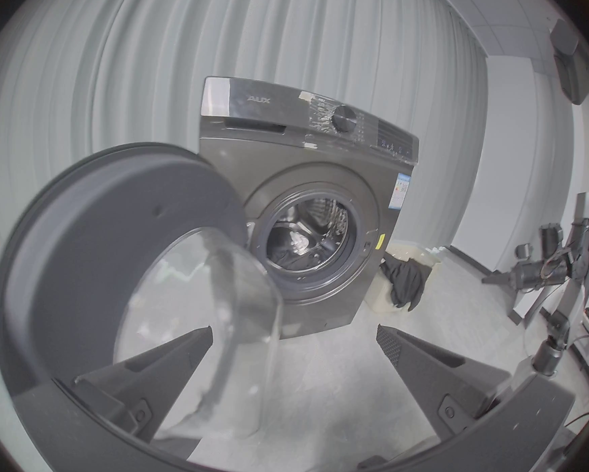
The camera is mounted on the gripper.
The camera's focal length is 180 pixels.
**Question:** Distance, the surface at x=278, y=275 to the surface at x=422, y=134? I need it in inches. Tell me briefly.
**Answer:** Roughly 57.4 inches.

**Question:** How much is the distance from the surface at x=181, y=248 to the surface at x=308, y=360? I need it in inches. Tell me briefly.
**Answer:** Around 27.5 inches, point to point.

**Question:** What distance separates the surface at x=308, y=360 from the camera? I need it in inches. Tell me briefly.
**Answer:** Roughly 24.3 inches from the viewpoint.

**Question:** does the surface at x=278, y=275 exceed 31 inches in distance from the camera
**Answer:** No.

